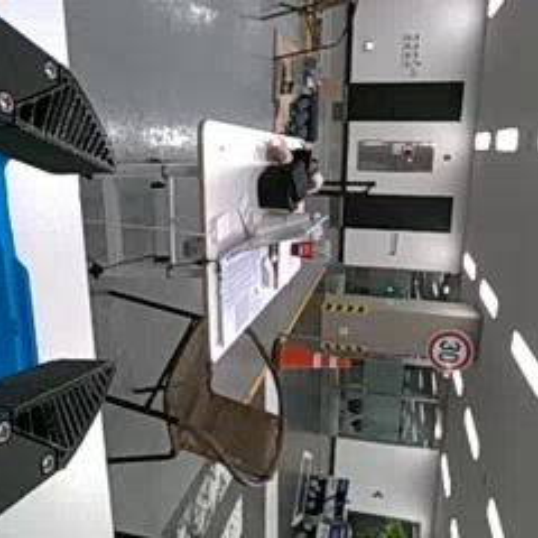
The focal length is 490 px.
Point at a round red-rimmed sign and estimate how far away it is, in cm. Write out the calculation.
Location: (451, 348)
Edges: (429, 350), (474, 350)
Apparent size = 474 - 429 = 45 px
Real size: about 45.1 cm
Distance = focal length * real size / apparent size = 490 * 45.1 / 45 = 491.1 cm
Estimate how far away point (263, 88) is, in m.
4.252
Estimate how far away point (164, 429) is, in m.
2.660
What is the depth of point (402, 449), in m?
9.657
